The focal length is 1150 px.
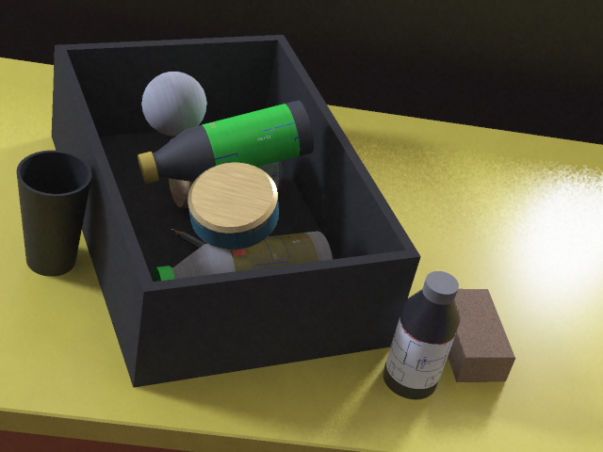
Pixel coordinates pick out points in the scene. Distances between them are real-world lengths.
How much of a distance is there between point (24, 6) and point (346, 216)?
0.580 meters

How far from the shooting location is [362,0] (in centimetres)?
147.9

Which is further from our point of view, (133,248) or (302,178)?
(302,178)

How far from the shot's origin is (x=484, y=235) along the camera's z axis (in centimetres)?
128.6

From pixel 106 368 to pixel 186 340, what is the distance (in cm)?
8.5

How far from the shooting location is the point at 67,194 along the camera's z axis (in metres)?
1.049

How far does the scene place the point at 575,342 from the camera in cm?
117.7

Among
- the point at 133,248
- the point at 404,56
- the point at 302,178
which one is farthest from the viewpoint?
the point at 404,56

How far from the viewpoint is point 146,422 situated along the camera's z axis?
3.298ft

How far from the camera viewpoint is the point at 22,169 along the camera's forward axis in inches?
42.26

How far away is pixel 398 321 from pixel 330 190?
0.175m

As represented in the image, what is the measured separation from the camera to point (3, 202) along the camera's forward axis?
119.2cm

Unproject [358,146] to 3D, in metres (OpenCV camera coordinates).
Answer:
(0.068, -0.095, 1.377)

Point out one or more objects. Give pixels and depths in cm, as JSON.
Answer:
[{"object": "bottle", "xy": [423, 338], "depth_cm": 102.8}, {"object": "can", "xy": [234, 205], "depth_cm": 107.5}]

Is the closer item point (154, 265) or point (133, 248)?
point (133, 248)

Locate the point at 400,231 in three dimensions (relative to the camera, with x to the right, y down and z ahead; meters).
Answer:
(0.093, 0.005, 1.075)

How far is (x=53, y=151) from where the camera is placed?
3.588 feet

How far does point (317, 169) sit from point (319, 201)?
0.036m
